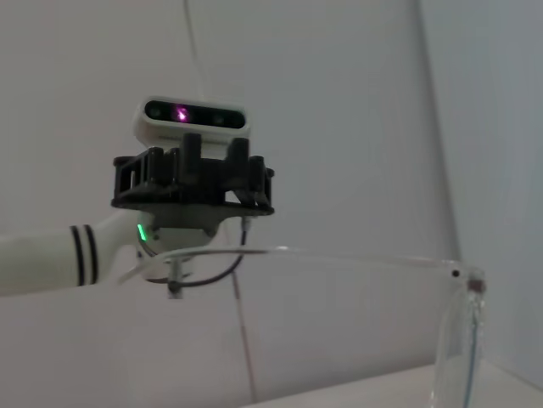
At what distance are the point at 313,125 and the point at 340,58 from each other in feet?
0.37

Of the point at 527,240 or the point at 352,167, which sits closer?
the point at 527,240

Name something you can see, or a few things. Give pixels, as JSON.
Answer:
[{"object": "glasses", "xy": [339, 258]}]

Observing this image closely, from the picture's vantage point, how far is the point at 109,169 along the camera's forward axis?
745 mm

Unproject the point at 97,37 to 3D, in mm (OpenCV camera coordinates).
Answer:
(-254, -236, 732)

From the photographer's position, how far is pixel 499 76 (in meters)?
0.66

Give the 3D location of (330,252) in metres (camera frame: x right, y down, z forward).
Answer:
(0.085, 0.074, 0.816)

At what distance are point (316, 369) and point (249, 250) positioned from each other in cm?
21.9

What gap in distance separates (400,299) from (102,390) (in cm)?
47.6

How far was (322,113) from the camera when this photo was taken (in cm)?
80.2

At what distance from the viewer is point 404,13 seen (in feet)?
2.69

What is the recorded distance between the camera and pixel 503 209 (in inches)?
27.13

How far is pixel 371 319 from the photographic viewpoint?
32.64 inches

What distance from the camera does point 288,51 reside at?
2.576ft

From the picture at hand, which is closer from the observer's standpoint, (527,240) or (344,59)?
(527,240)

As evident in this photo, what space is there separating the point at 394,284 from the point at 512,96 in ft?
1.12

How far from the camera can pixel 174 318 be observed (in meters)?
0.77
